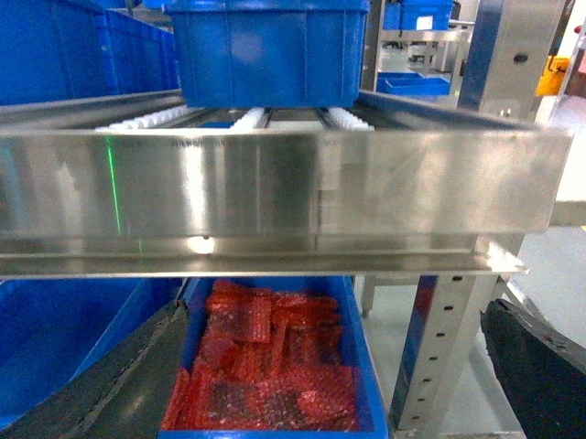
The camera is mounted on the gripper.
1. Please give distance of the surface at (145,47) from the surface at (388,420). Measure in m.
About 0.912 m
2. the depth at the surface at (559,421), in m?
About 0.076 m
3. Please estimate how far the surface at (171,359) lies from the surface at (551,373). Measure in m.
About 0.085 m
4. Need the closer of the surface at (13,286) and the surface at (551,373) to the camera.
The surface at (551,373)
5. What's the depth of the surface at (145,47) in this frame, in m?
About 0.820 m
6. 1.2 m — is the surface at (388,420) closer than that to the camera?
Yep
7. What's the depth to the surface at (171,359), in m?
About 0.089 m
